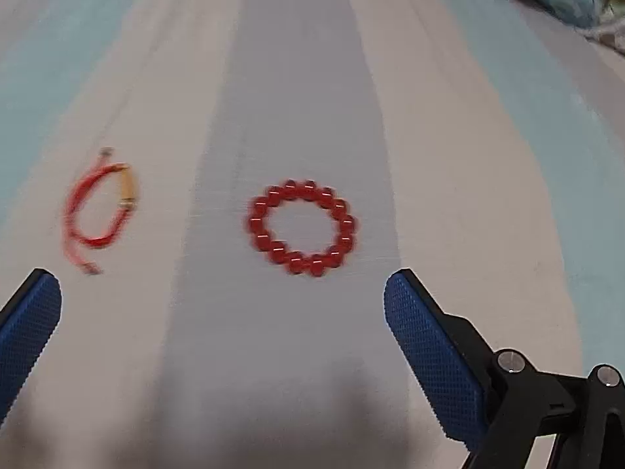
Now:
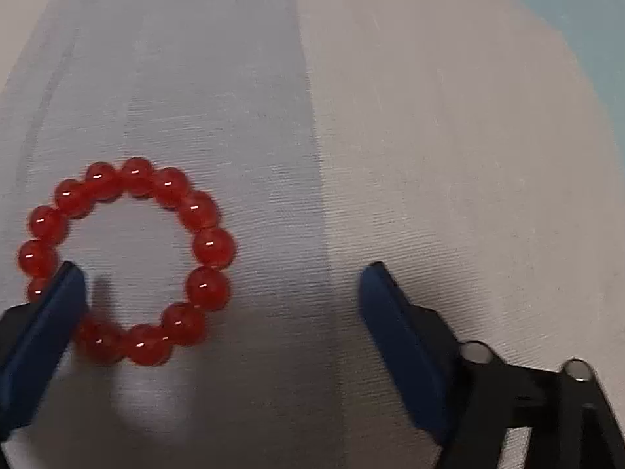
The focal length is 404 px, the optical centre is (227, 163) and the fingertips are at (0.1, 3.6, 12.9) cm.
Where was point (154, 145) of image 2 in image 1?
[313, 176]
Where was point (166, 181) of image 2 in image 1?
[324, 194]
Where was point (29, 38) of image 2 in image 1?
[216, 99]
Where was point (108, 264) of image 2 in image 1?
[294, 229]
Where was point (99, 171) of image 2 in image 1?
[289, 184]
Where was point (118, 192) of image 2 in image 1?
[297, 196]
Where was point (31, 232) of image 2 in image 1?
[253, 209]
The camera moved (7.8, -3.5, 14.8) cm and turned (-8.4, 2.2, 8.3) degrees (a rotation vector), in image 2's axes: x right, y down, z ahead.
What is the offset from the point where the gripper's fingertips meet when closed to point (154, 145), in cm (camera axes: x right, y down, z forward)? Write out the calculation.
Match in image 1: (313, 176)
Lens distortion: small
Without the rotation = (313, 176) rotated by (8.4, -2.2, -8.3) degrees = (294, 105)
Shift in x = 294 - 154 = 140 px
Pixels from centre = 294 - 227 = 67 px
Depth = (focal length × move right - pixels from centre × move ahead) / shift = (404 × 7.8 - 67 × 14.8) / 140 = (3151.2 - 991.6) / 140 = 2159.6 / 140 = 15.4 cm
Right of the camera = (x - centre x) × depth / focal length = (154 - 227) × 15.4 / 404 = -2.8 cm
Down from the camera = (y - centre y) × depth / focal length = (145 - 163) × 15.4 / 404 = -0.7 cm
From the fingertips = (right, down, depth) - fingertips = (-2.8, -0.7, 15.4) - (0.1, 3.6, 12.9) = (-2.9, -4.3, 2.5) cm
If I closed now, would that point be between the fingertips? no
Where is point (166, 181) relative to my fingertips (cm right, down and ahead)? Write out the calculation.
Match in image 1: (324, 194)
Lens distortion: small
Without the rotation = (324, 194) rotated by (8.4, -2.2, -8.3) degrees = (307, 122)
Shift in x = 307 - 166 = 141 px
Pixels from centre = 307 - 227 = 80 px
Depth = (focal length × move right - pixels from centre × move ahead) / shift = (404 × 7.8 - 80 × 14.8) / 141 = (3151.2 - 1184) / 141 = 1967.2 / 141 = 14.0 cm
Right of the camera = (x - centre x) × depth / focal length = (166 - 227) × 14.0 / 404 = -2.1 cm
Down from the camera = (y - centre y) × depth / focal length = (181 - 163) × 14.0 / 404 = 0.6 cm
From the fingertips = (right, down, depth) - fingertips = (-2.1, 0.6, 14.0) - (0.1, 3.6, 12.9) = (-2.2, -3.0, 1.1) cm
If I closed now, would that point be between the fingertips? no
